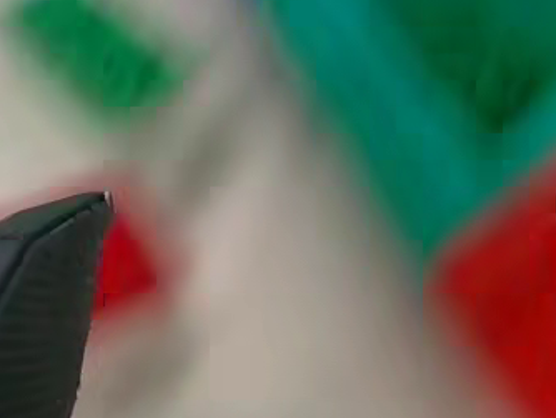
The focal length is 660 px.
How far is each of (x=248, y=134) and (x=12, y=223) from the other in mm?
144

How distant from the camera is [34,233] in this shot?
7.8 centimetres

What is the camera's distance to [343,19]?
180 mm

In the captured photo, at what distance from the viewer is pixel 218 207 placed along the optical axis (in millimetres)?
206

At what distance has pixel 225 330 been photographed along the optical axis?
182mm

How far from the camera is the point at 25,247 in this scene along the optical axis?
75 mm

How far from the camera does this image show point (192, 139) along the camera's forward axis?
21.9cm

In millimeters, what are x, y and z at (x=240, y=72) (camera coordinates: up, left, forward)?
(50, 13, 235)

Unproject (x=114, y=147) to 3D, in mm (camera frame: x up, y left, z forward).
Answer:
(20, 52, 211)

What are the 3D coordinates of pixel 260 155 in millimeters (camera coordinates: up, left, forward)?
(18, 6, 219)

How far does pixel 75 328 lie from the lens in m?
0.088

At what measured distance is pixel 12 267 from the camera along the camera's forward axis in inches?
2.80

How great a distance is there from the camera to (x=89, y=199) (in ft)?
0.313
